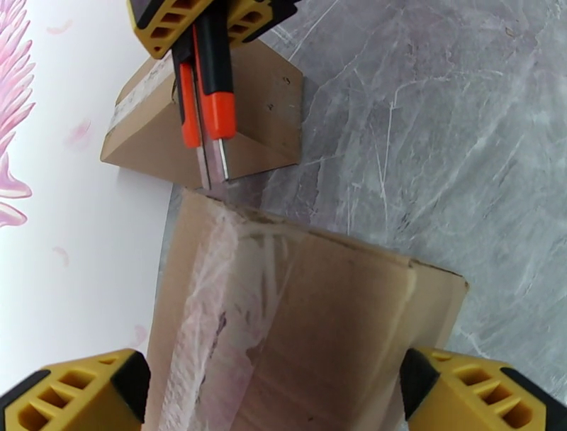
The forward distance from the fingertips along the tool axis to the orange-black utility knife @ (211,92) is 6.8 centimeters.
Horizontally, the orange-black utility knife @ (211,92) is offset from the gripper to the left.
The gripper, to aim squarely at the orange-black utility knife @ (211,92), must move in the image up.
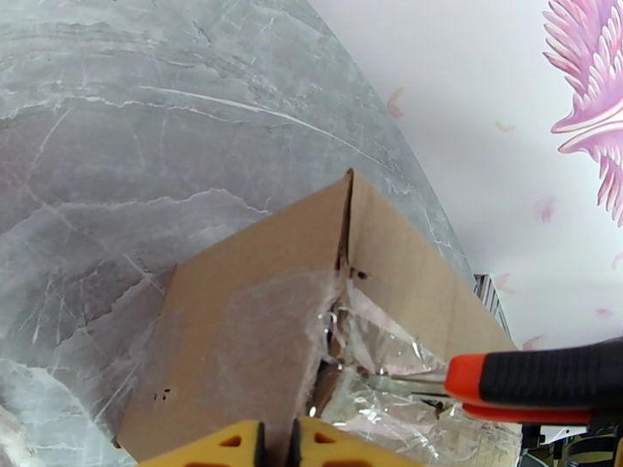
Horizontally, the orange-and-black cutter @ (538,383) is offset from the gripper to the right.
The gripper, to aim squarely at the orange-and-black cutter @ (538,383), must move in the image up.
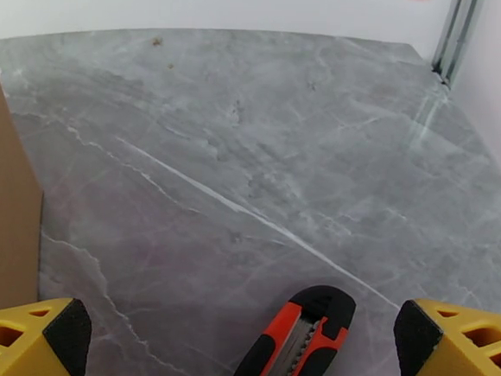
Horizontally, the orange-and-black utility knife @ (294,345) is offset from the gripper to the right.
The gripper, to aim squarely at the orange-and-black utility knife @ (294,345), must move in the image down.
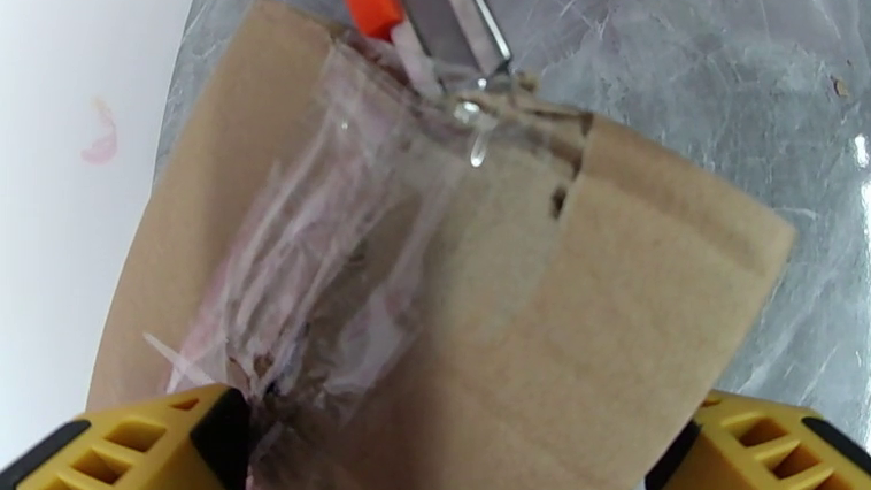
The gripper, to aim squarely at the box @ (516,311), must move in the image up.
